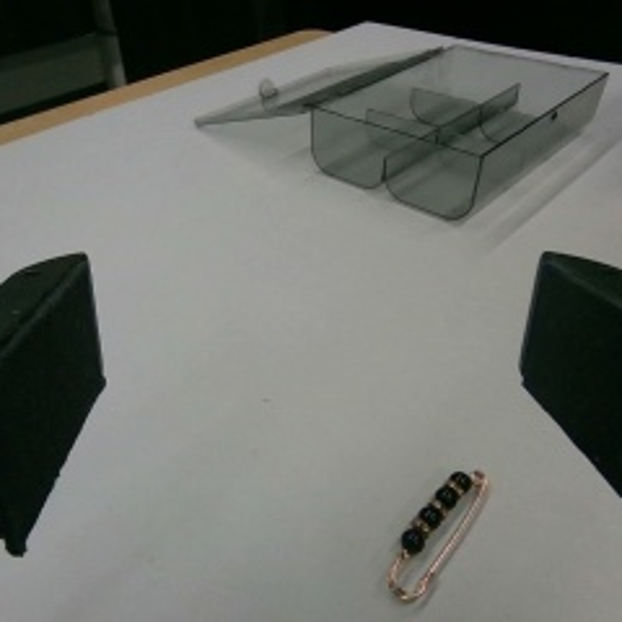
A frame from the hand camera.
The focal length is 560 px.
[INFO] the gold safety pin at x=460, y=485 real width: 1.6 cm
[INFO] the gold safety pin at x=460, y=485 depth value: 19.5 cm
